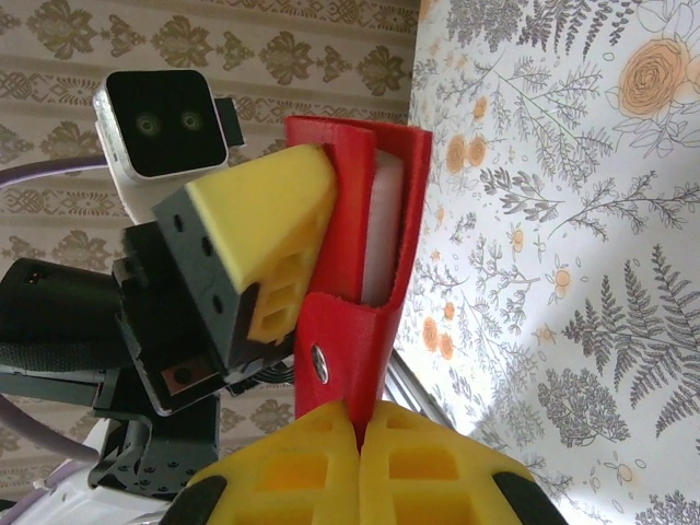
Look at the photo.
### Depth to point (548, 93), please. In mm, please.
Approximately 309mm.

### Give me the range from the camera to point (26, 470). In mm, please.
Approximately 629mm.

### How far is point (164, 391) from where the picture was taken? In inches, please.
Approximately 5.8in.

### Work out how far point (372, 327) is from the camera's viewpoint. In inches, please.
Approximately 3.0in.

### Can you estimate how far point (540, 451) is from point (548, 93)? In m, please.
Approximately 0.263m.

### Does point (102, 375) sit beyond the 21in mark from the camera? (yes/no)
No.

